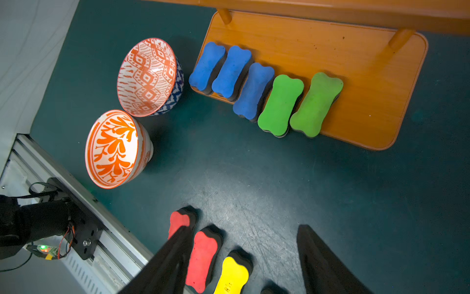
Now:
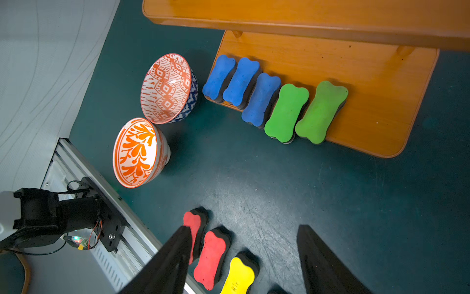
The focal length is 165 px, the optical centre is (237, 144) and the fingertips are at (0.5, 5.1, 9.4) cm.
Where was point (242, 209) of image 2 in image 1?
[234, 207]
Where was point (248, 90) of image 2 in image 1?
[239, 80]
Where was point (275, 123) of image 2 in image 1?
[269, 116]
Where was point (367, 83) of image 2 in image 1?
[360, 75]
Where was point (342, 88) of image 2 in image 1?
[337, 80]
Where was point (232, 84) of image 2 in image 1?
[222, 74]
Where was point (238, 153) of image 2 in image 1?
[228, 147]
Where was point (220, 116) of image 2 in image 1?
[208, 109]
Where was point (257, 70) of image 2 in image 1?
[249, 59]
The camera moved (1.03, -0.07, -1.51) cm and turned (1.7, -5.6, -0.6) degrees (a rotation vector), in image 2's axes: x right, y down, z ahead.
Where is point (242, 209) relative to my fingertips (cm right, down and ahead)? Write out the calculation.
Match in image 1: (234, 207)
Lens distortion: small
Without the rotation = (234, 207) rotated by (-1.7, 5.6, 0.6) degrees = (250, 213)
Disparity in x = 250 - 242 = 8 px, too small to triangulate
Estimated depth ≈ 25.6 cm
Right of the camera ≈ 0.9 cm
Down from the camera ≈ 9.5 cm
From the fingertips = (right, down, depth) - fingertips = (0.9, 9.5, 25.6) - (0.5, 5.1, 9.4) = (0.4, 4.4, 16.2) cm
Between the fingers? no
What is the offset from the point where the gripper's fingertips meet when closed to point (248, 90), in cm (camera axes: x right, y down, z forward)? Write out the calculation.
Match in image 1: (239, 80)
Lens distortion: small
Without the rotation = (239, 80) rotated by (-1.7, 5.6, 0.6) degrees = (256, 85)
Disparity in x = 256 - 248 = 8 px, too small to triangulate
Estimated depth ≈ 25.6 cm
Right of the camera ≈ 1.8 cm
Down from the camera ≈ -7.8 cm
From the fingertips = (right, down, depth) - fingertips = (1.8, -7.8, 25.6) - (0.5, 5.1, 9.4) = (1.3, -12.9, 16.2) cm
Between the fingers? no
